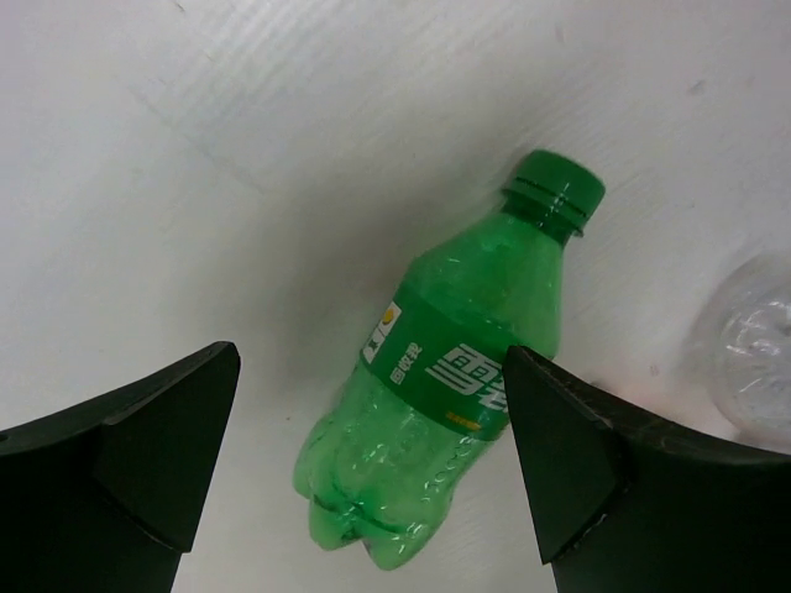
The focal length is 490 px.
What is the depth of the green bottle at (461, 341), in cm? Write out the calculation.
Actual span: about 16.1 cm
Endpoints: (323, 548), (579, 166)
Span in pixels = sqrt((579 - 323)^2 + (548 - 166)^2) = 460 px
Depth = focal length * actual span / span in pixels = 490 * 16.1 / 460 = 17.2 cm
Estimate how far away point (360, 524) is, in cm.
17.3
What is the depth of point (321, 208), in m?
0.18
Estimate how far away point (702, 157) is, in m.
0.18
